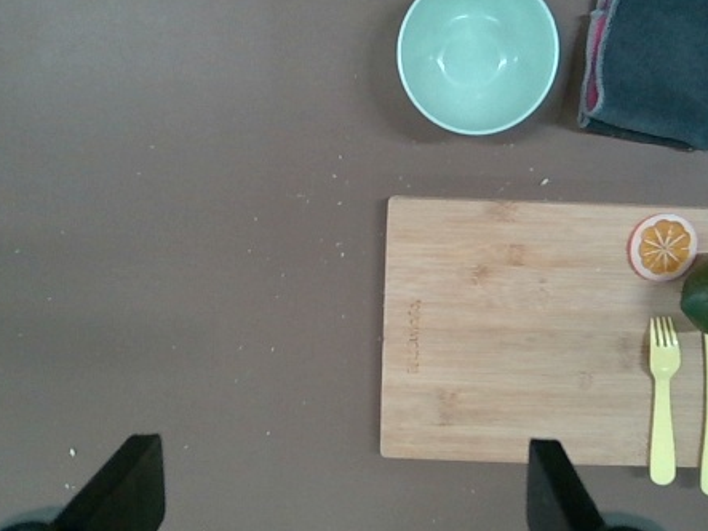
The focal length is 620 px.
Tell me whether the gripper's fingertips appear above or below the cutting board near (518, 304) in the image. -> below
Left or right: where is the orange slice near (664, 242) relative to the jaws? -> right
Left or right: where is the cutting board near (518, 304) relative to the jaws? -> right
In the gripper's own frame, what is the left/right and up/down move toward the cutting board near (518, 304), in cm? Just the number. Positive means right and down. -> [12, 5]
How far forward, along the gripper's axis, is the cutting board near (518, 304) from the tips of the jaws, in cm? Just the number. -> 37
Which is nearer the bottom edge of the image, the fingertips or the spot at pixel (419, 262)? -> the fingertips
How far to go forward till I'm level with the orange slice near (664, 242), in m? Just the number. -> 0.35
